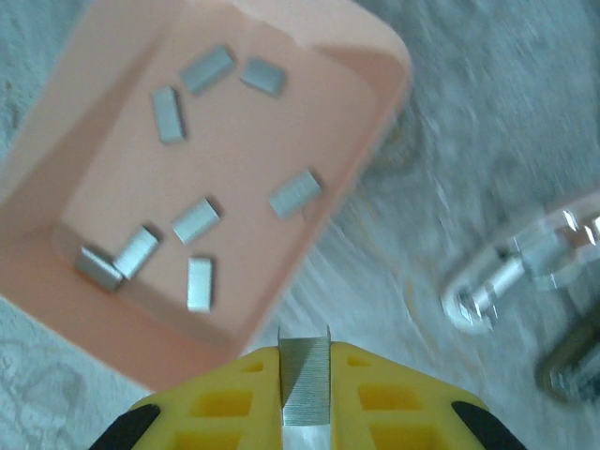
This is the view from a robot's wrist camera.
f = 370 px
Give me the range from the camera to the stapler located at (525,258). (Unit: inches)
roughly 6.5 inches
i need the depth for the surface at (294,176)
(Unit: inches)
roughly 7.4 inches
Give the 3D distance separating the surface at (164,359) and the stapler located at (525,258). (Unit: inches)
roughly 6.9 inches
Work out how far the surface at (119,334) is from the camera's viewpoint. (Unit: inches)
roughly 6.9 inches
Where along the depth axis is the surface at (534,64), counting from the camera? (Unit: inches)
roughly 7.2 inches
